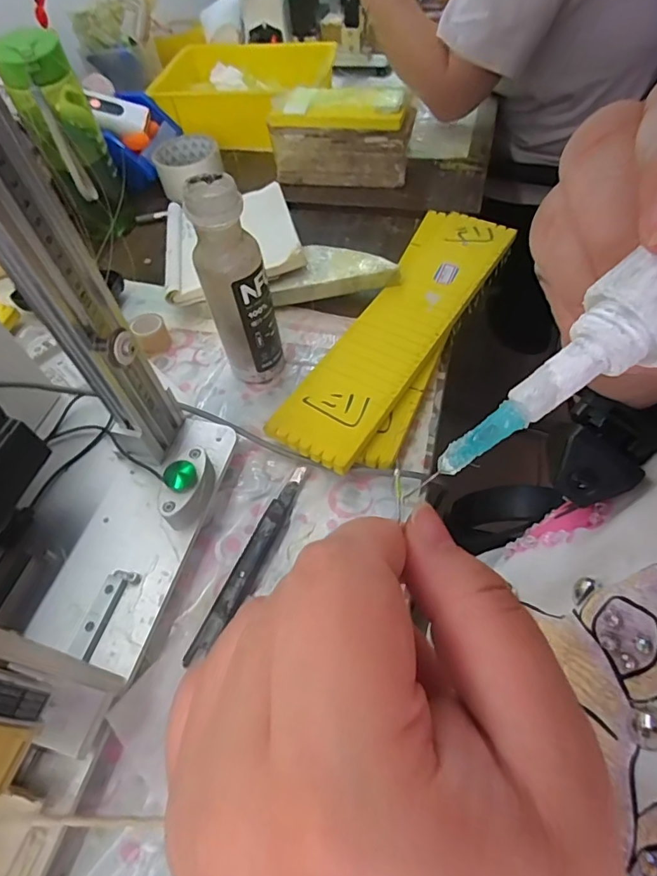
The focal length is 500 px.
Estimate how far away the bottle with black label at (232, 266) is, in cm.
41.4
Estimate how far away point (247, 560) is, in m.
0.36
